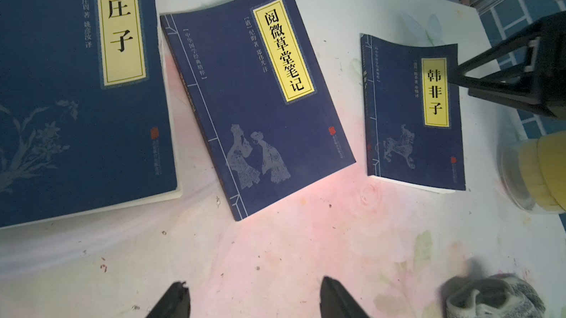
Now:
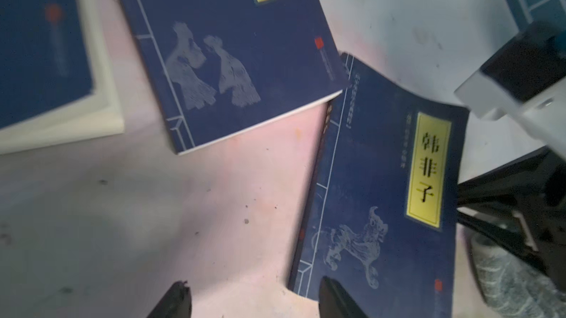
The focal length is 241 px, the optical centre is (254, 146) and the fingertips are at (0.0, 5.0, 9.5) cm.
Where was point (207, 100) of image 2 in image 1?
[254, 180]
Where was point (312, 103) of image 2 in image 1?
[326, 177]
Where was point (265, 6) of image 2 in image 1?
[292, 105]
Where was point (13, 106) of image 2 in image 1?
[124, 191]
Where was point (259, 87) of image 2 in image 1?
[289, 167]
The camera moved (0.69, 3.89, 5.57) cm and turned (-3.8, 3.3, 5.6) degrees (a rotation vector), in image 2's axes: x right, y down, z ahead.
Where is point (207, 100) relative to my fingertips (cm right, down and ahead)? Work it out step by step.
Match in image 1: (254, 180)
Lens distortion: small, but non-square pixels can throw off triangulation
Estimated depth ≈ 14.9 cm
Right of the camera = (x - centre x) * depth / focal length = (207 - 254) * 14.9 / 241 = -2.9 cm
Down from the camera = (y - centre y) * depth / focal length = (100 - 146) * 14.9 / 241 = -2.8 cm
Offset = (right, down, depth) - fingertips = (-2.9, -2.8, 14.9) - (0.0, 5.0, 9.5) = (-2.9, -7.8, 5.4) cm
Would the fingertips close on that exact spot? no
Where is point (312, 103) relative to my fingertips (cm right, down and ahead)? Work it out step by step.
Match in image 1: (326, 177)
Lens distortion: small, but non-square pixels can throw off triangulation
Estimated depth ≈ 17.6 cm
Right of the camera ≈ 4.2 cm
Down from the camera ≈ -2.9 cm
Offset = (right, down, depth) - fingertips = (4.2, -2.9, 17.6) - (0.0, 5.0, 9.5) = (4.2, -7.9, 8.1) cm
Would the fingertips close on that exact spot? no
